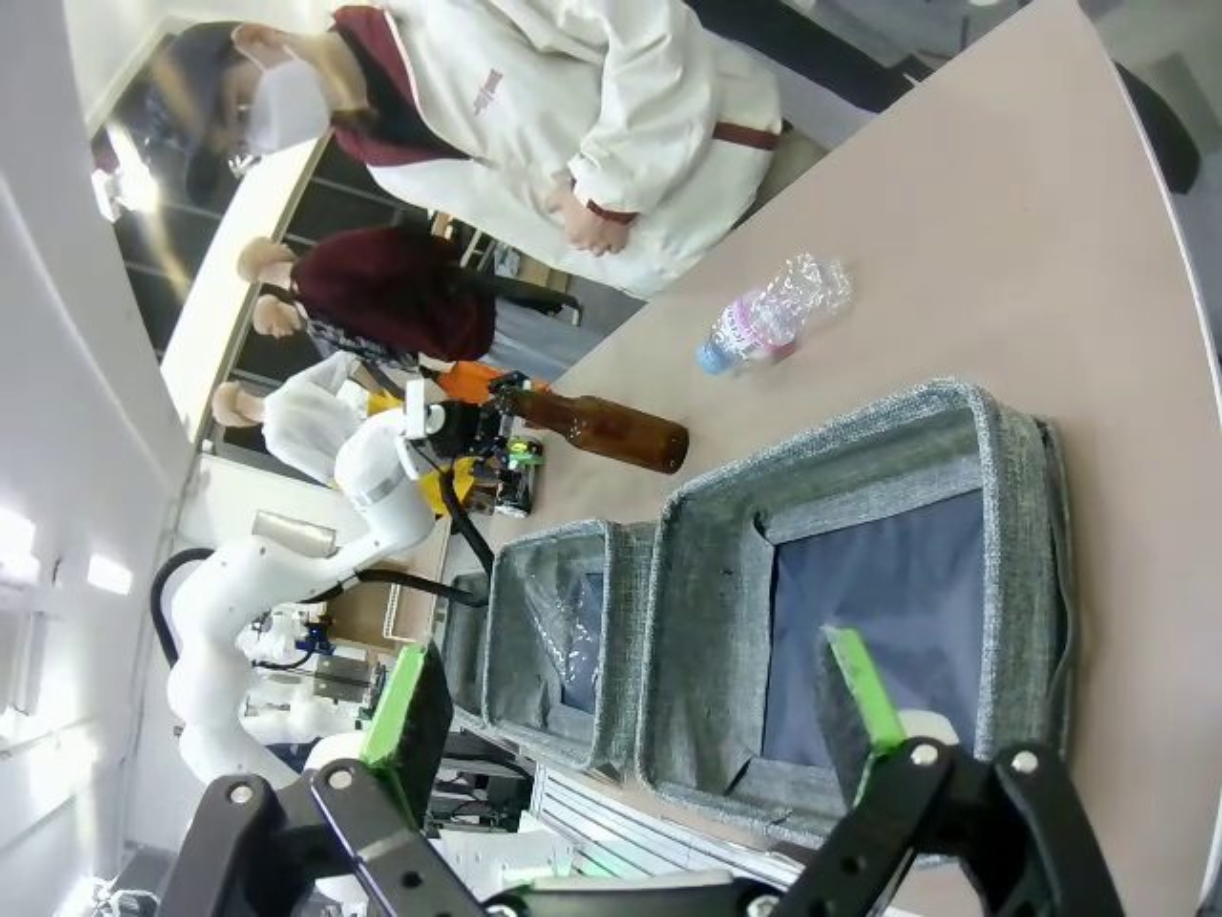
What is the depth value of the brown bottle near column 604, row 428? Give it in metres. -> The depth is 0.662 m.
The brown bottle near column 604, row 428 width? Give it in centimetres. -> Roughly 5.4 cm.
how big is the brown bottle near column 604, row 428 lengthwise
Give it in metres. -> About 0.190 m, I think.
